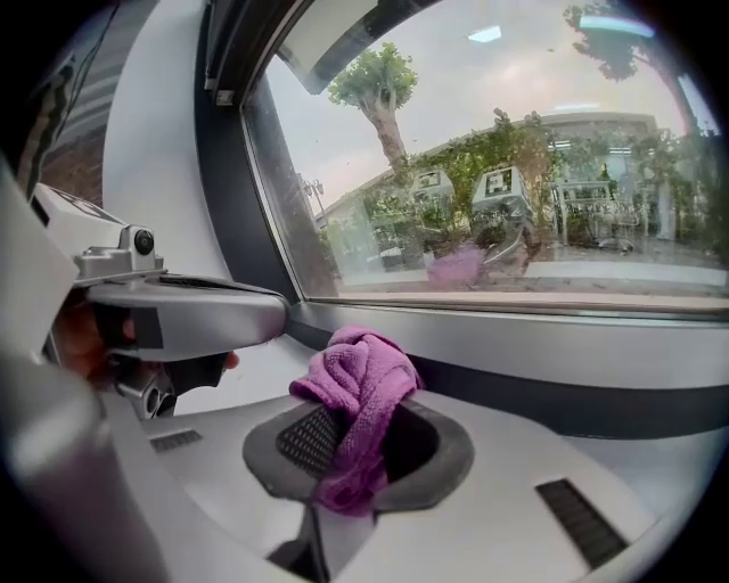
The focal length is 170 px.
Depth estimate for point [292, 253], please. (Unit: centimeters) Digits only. 38
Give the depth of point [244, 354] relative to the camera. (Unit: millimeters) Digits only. 347
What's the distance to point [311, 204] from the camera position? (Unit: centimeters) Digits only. 28
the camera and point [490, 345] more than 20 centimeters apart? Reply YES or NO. NO
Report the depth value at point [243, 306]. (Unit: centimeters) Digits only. 6
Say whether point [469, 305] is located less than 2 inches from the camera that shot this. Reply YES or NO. NO
